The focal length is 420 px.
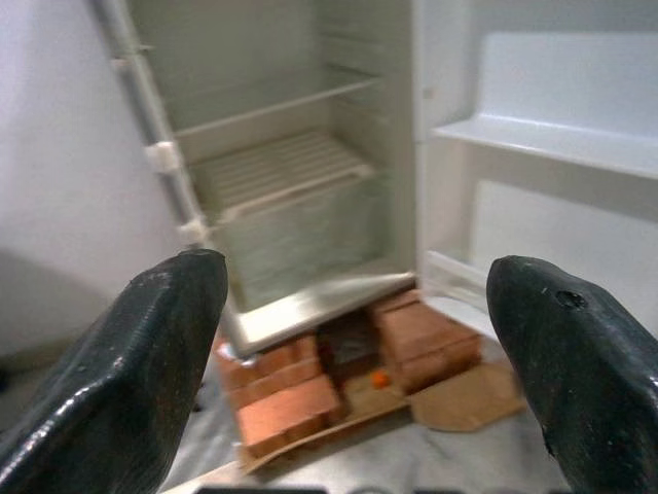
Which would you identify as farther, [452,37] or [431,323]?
[431,323]

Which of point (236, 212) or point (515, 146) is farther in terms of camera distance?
point (236, 212)

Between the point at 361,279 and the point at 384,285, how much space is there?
0.051 meters

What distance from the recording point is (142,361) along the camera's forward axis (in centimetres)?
6.0

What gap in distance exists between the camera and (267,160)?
0.884 m

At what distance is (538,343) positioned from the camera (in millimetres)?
79

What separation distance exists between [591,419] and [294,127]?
38.11 inches

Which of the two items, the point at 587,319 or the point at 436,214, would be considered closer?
the point at 587,319

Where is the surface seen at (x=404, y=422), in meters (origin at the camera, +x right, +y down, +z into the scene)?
(0.158, 0.372, 0.888)

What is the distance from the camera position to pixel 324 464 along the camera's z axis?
0.837 metres

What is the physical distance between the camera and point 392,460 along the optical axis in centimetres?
82.9

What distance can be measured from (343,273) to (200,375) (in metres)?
0.841

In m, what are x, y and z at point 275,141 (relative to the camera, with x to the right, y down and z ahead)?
(-0.127, -0.243, 0.958)

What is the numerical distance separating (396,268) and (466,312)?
211mm

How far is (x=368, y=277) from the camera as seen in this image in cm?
91.2

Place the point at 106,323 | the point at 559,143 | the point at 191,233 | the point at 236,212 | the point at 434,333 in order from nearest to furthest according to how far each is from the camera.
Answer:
the point at 106,323, the point at 559,143, the point at 191,233, the point at 236,212, the point at 434,333

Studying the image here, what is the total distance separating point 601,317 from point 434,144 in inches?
22.07

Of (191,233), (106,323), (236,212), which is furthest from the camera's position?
(236,212)

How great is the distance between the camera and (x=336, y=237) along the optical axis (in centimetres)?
88.4

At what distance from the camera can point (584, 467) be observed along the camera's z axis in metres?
0.068

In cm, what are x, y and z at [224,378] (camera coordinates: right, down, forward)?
(-21.0, 25.8, 82.8)

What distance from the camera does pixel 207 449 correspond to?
890 mm

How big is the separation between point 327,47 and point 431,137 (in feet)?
1.387
